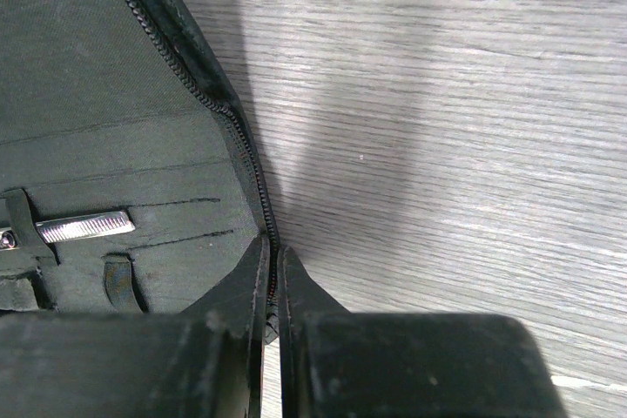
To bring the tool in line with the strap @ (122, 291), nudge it left.
